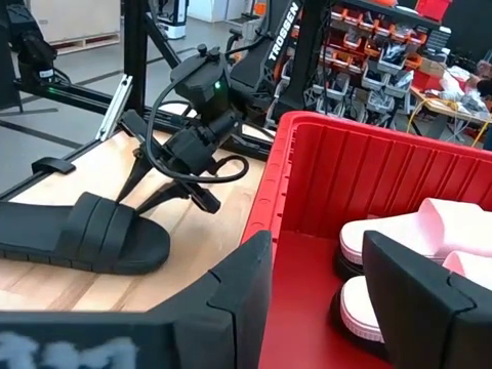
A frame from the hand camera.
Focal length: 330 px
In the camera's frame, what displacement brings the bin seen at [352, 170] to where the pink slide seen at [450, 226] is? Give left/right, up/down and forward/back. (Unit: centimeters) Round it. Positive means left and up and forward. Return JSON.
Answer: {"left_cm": -12, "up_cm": -8, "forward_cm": -7}
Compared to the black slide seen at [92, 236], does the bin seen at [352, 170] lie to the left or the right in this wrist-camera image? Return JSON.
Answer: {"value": "right"}
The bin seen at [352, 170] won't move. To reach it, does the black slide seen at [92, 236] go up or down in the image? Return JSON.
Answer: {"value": "up"}
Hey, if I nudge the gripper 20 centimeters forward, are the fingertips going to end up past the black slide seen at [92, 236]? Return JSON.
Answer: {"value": false}
